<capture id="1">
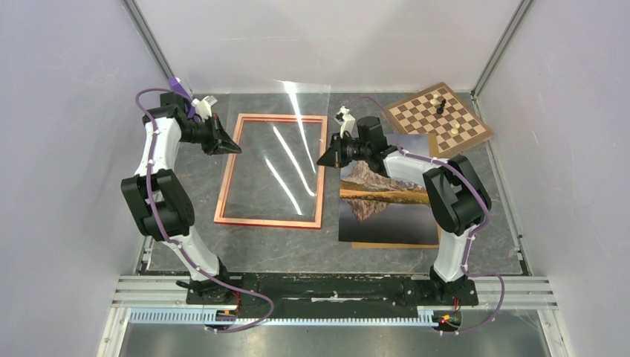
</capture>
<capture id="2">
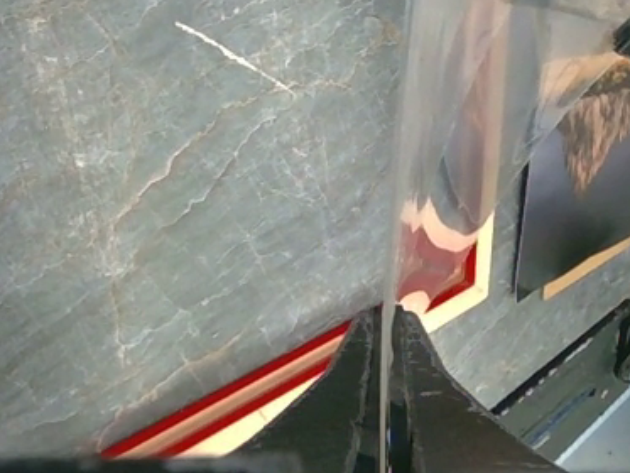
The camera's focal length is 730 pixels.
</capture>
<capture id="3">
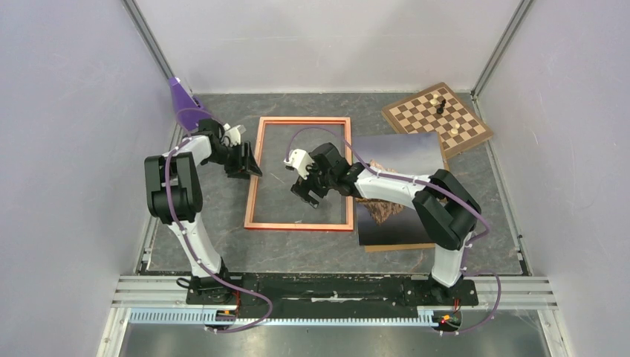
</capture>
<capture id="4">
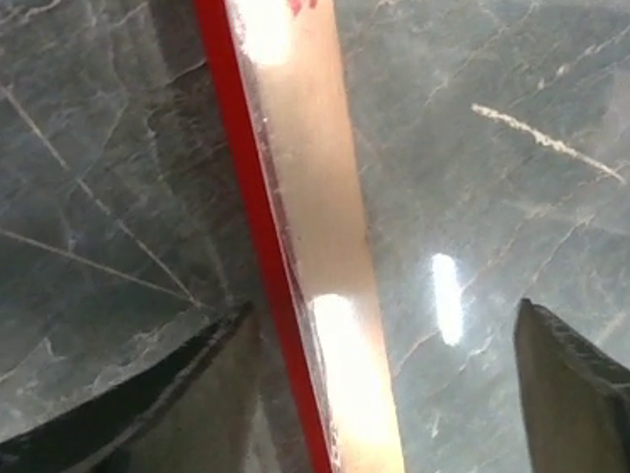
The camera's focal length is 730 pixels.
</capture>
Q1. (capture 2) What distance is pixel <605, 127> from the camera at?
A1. 51.6cm

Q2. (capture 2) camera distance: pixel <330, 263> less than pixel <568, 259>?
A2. yes

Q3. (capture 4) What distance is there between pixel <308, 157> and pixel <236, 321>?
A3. 3.2cm

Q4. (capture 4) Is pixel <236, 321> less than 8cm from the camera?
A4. no

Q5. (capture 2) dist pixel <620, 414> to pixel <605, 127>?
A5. 37.0cm

